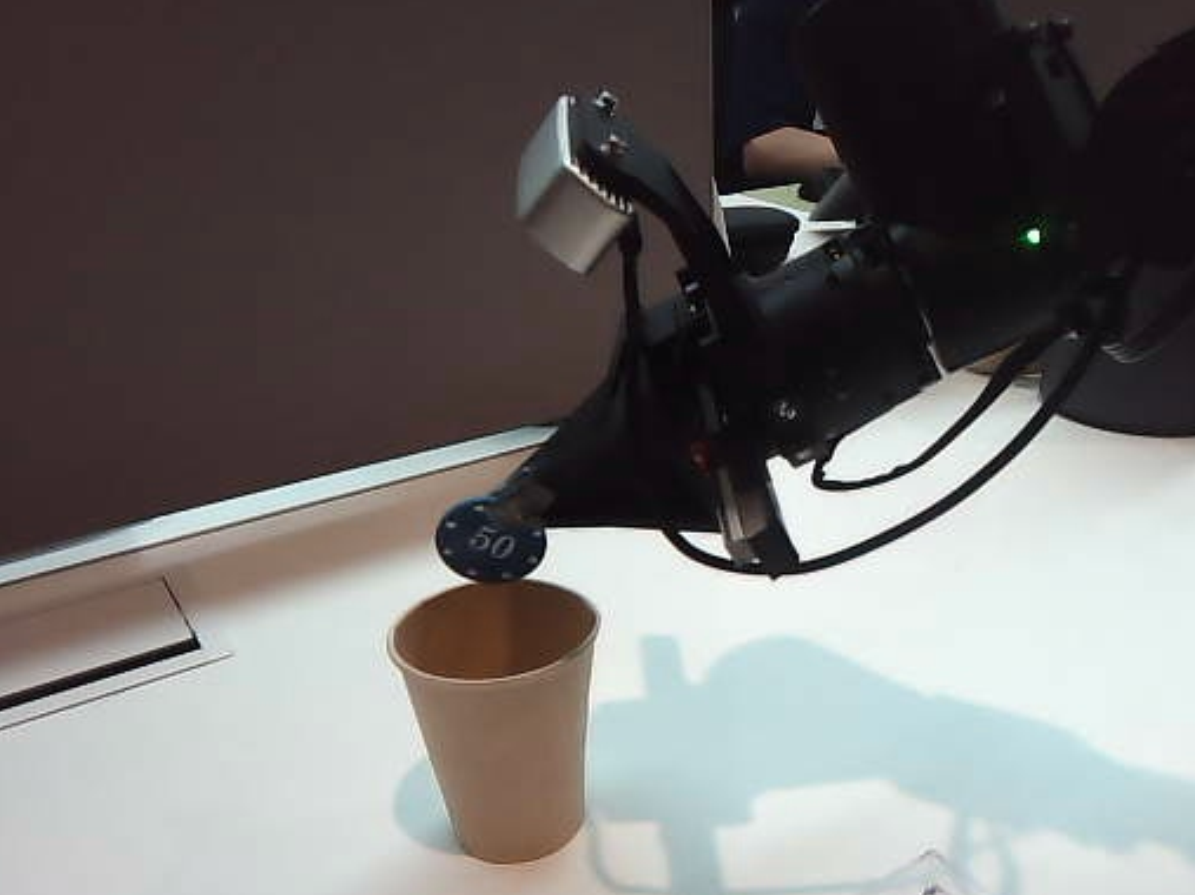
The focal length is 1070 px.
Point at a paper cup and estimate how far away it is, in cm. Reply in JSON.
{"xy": [500, 717], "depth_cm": 37.3}
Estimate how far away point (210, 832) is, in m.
0.434
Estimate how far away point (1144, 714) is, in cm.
49.4
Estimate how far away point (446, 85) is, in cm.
63.0
